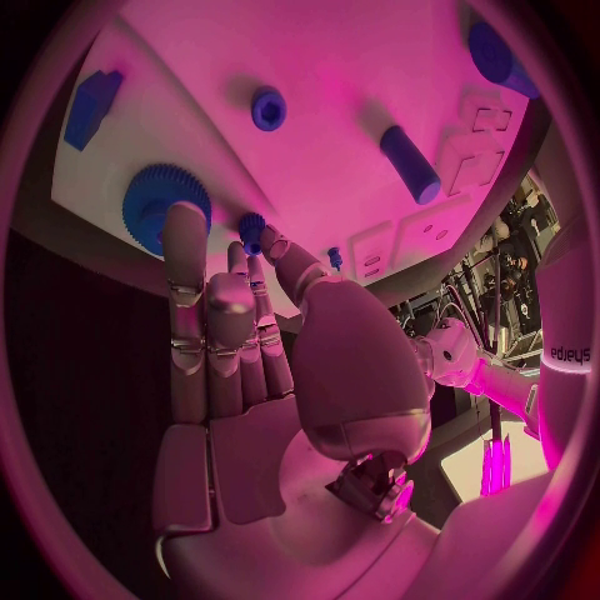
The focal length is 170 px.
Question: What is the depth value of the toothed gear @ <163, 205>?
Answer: around 2.9 inches

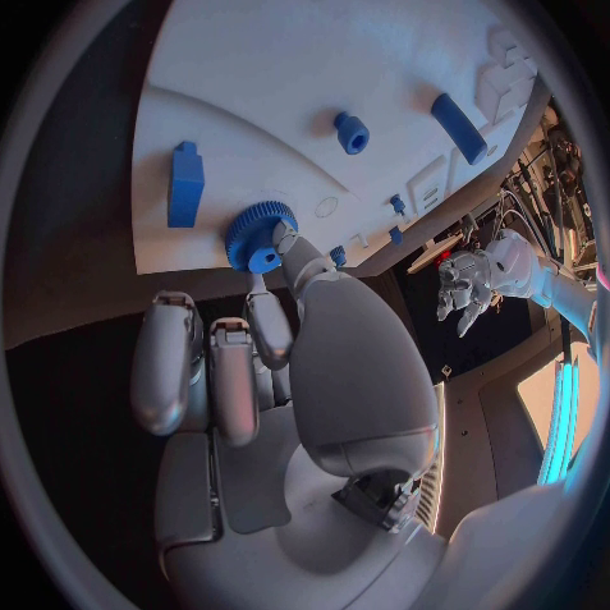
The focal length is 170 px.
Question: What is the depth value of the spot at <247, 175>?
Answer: around 3.4 inches

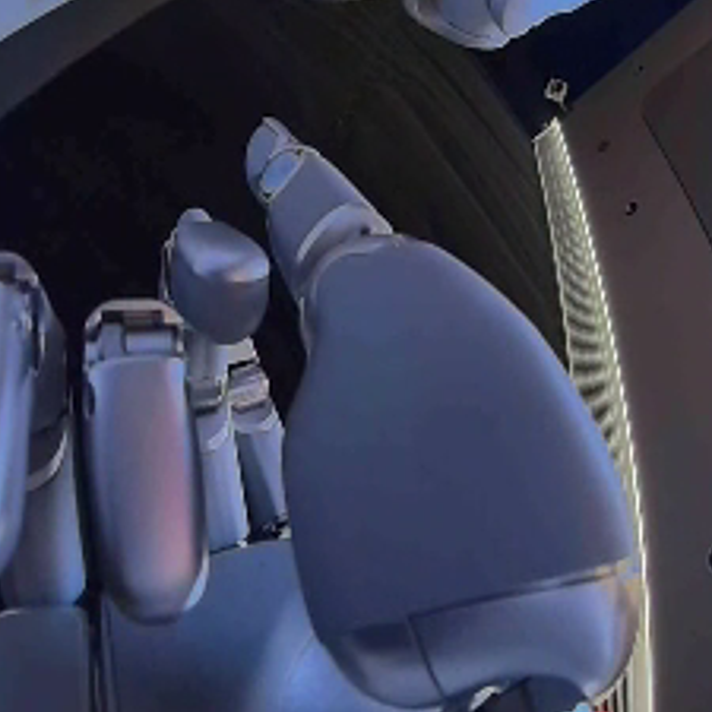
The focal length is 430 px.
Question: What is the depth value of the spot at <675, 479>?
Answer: around 48.1 inches

